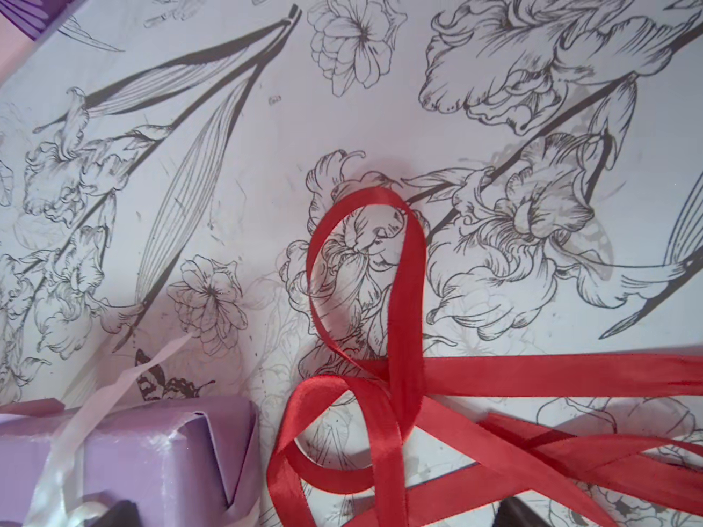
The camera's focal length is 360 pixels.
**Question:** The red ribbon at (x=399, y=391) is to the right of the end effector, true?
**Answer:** yes

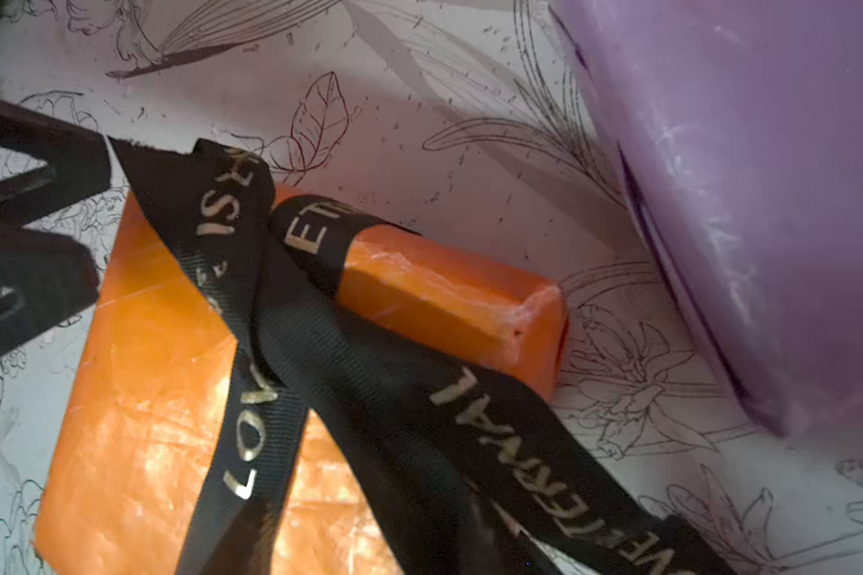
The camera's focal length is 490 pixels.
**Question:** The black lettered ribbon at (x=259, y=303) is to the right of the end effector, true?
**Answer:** no

